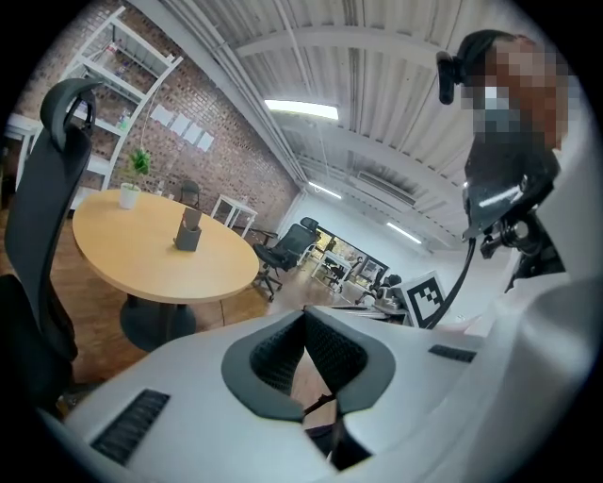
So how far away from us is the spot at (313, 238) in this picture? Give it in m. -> About 2.163 meters from the camera.
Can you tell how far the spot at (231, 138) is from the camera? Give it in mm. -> Estimated at 2255 millimeters.
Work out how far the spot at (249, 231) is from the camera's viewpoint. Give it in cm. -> Roughly 410.0 centimeters.
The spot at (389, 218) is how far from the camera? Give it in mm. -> Estimated at 4206 millimeters.
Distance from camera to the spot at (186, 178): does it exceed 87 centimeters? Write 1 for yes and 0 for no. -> 1
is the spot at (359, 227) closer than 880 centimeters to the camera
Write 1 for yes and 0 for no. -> 1
